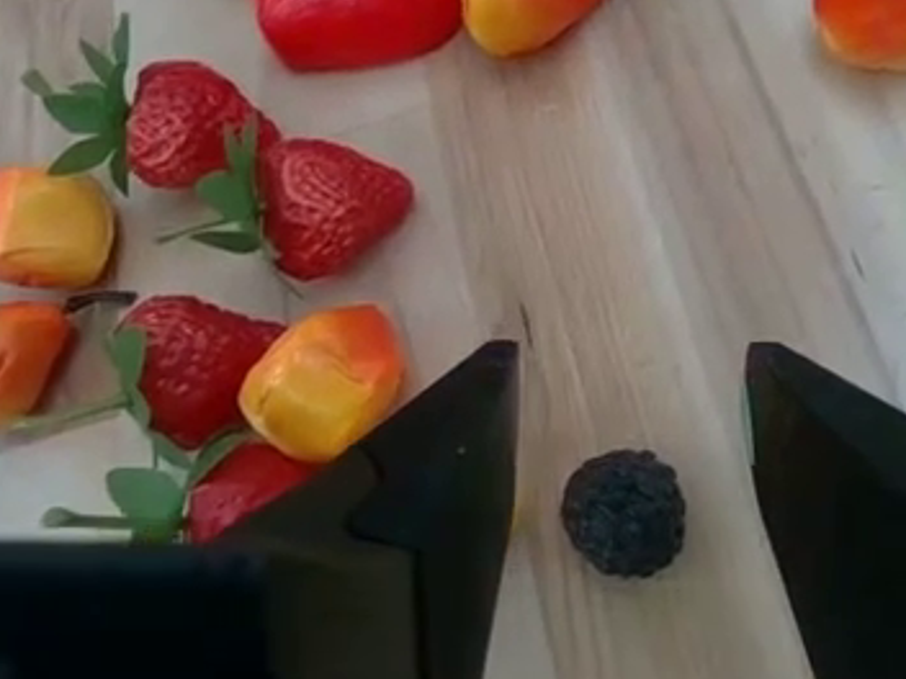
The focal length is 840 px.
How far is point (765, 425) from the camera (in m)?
0.095
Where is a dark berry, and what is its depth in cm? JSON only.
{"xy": [626, 513], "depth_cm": 14.6}
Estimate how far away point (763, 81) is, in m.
0.194
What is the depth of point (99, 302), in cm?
20.5
